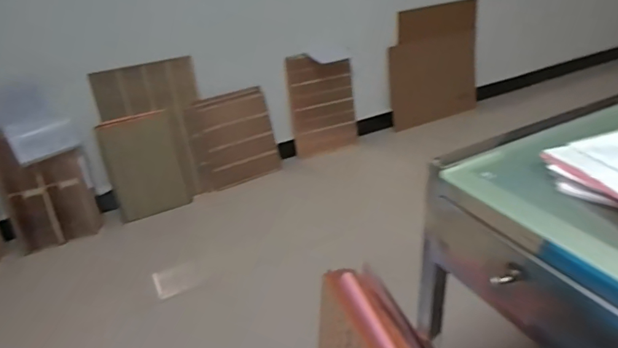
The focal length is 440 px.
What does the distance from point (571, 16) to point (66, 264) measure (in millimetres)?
2742

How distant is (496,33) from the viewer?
2.451 m

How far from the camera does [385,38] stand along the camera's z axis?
6.794 feet

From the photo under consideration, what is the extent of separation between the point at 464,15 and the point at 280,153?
1143mm

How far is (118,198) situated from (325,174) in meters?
0.886

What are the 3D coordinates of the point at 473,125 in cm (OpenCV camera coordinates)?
(81.4, -23.9, 218.9)

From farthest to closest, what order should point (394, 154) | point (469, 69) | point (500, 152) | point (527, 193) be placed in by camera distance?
point (469, 69) > point (394, 154) > point (500, 152) > point (527, 193)

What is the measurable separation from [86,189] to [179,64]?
1.878 ft

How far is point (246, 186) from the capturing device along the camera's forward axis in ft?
6.455

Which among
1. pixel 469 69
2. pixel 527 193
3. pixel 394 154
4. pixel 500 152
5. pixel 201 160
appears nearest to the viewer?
pixel 527 193

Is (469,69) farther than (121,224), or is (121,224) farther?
(469,69)

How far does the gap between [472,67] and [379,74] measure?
55.6 centimetres

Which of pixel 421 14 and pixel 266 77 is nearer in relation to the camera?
pixel 266 77

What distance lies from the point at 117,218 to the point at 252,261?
60.4 centimetres

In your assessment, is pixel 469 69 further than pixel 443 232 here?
Yes

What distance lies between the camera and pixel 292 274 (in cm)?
202.3

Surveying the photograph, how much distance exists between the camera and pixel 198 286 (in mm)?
1985

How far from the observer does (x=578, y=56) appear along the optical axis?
249.0 centimetres

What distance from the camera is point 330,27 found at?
191.2 centimetres

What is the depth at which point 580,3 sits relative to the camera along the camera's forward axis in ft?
7.784

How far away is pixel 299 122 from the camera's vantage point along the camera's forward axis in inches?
79.41

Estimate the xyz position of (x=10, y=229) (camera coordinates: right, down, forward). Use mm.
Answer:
(-1027, 189, 1517)

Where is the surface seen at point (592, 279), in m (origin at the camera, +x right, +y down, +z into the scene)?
(0.273, 0.102, 0.426)
